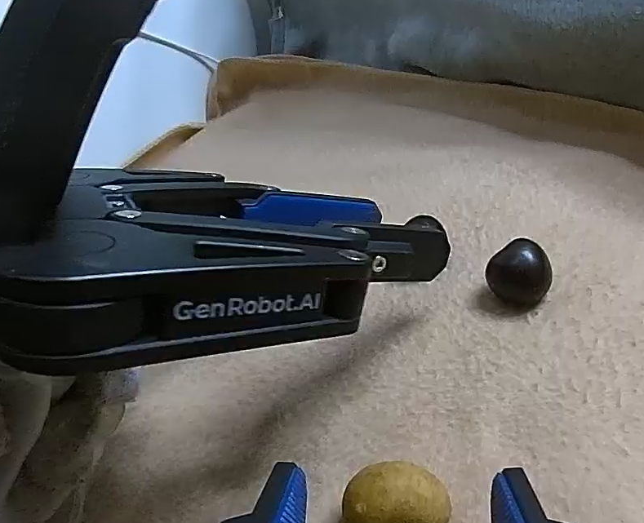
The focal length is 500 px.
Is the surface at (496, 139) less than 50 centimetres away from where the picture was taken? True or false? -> True.
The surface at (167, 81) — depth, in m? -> Somewhere near 0.387 metres.
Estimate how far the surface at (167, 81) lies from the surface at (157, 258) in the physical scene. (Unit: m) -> Close to 0.345 metres.
